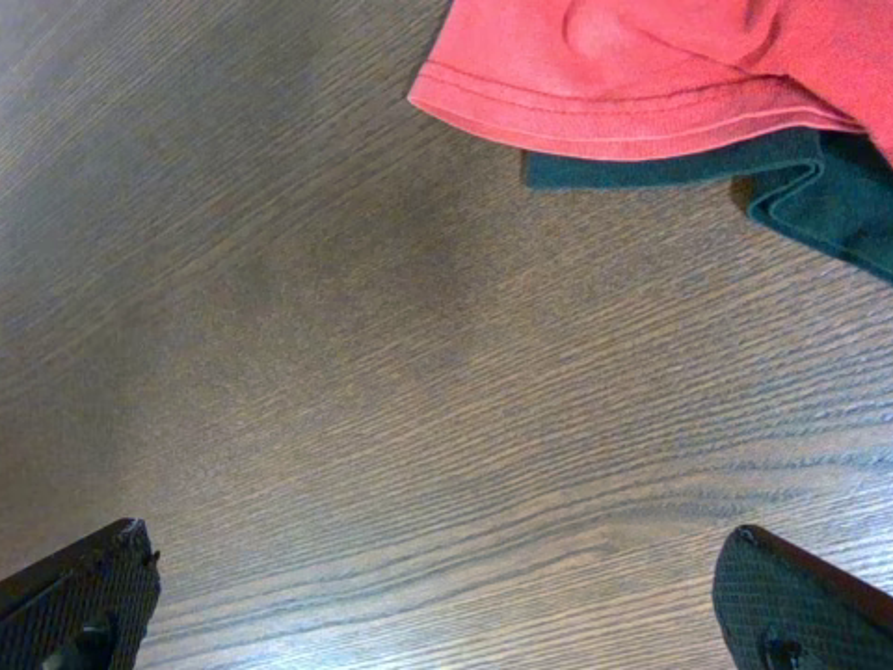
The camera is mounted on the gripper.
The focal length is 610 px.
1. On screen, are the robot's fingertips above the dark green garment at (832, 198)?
no
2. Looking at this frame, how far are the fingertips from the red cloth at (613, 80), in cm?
17.8
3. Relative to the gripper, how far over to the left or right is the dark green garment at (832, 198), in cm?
12.3 right
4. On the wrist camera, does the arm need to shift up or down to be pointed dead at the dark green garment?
up
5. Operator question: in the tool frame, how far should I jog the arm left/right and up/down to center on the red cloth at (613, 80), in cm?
6.1 right, 6.4 up
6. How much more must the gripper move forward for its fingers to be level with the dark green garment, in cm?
11.7
